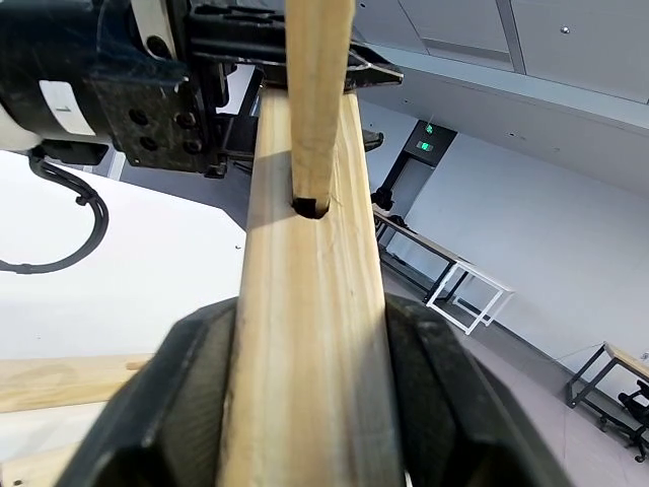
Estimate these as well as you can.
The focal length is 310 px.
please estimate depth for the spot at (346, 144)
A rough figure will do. 4 inches.
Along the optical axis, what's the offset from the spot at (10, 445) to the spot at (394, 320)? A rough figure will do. -5 inches.
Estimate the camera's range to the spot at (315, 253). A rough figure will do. 3 inches.
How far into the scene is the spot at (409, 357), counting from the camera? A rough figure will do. 3 inches.
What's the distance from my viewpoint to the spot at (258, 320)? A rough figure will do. 3 inches.
